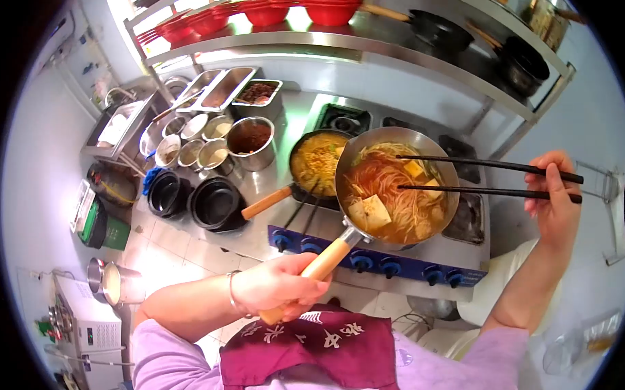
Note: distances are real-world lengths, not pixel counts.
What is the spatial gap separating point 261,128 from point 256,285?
0.721 meters

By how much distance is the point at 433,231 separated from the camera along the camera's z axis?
0.852 feet

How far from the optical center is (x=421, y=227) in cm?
26.6

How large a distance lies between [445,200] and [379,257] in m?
0.310

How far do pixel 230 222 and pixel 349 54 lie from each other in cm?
83.4

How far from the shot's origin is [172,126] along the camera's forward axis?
843mm

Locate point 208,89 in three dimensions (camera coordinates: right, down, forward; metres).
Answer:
(-0.510, -0.520, 0.840)

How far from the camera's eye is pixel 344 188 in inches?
12.61

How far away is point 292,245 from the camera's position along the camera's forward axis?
1.882 feet

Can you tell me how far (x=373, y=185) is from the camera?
31.0 cm

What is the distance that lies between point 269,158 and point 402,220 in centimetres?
61.9

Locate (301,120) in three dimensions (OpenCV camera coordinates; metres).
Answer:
(-0.059, -0.395, 1.065)

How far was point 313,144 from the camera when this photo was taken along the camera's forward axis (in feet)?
1.875

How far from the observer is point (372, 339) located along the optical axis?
221 mm

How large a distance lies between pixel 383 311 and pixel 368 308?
108 millimetres

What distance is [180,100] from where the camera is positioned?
0.849 metres

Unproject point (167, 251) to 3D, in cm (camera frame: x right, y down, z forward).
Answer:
(-133.4, 48.8, 153.0)
